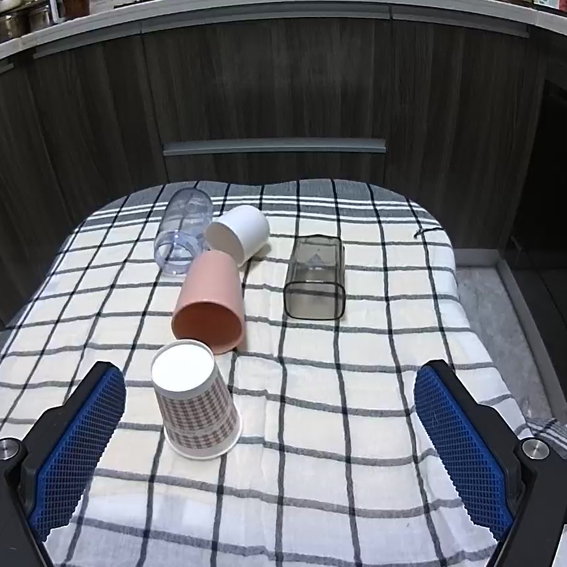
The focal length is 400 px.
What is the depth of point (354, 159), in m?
1.010
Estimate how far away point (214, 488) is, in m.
0.297
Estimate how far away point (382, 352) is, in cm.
40.5
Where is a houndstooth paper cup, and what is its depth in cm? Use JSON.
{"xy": [199, 412], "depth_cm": 29.0}
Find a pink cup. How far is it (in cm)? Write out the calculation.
Position in the image: (210, 307)
Edges: (181, 290), (244, 310)
Span in the image = sqrt((244 - 181)^2 + (310 - 290)^2) = 66 px
True span: about 6.7 cm
Distance = focal length * true span / span in the image = 400 * 6.7 / 66 = 40.6 cm
